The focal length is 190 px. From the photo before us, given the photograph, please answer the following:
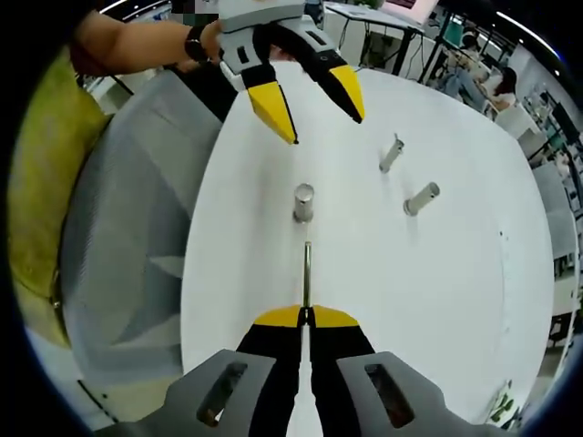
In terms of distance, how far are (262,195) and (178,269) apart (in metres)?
0.18

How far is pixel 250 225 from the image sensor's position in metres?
0.24

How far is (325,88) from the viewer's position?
0.13m

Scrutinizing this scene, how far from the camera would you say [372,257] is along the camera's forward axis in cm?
22.9

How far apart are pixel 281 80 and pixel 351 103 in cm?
35.5

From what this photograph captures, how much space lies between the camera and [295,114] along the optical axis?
1.028ft

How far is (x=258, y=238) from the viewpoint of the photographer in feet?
0.78

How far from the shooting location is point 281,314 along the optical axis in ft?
0.29

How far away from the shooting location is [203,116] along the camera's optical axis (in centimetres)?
30.4

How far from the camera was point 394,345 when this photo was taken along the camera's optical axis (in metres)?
0.19

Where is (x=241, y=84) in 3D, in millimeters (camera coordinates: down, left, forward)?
(-98, 41, 107)

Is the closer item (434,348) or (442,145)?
(434,348)

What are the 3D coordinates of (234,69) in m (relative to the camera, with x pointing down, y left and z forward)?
(-0.111, 0.047, 0.102)

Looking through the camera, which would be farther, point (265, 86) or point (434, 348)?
point (434, 348)

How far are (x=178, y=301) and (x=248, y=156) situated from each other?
0.25 m

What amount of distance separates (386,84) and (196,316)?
627 millimetres

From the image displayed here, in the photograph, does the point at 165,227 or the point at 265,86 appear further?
the point at 165,227

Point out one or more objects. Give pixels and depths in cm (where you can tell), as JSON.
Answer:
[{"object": "counter", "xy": [438, 290], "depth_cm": 21.1}, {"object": "thin cotter pin", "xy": [307, 273]}]
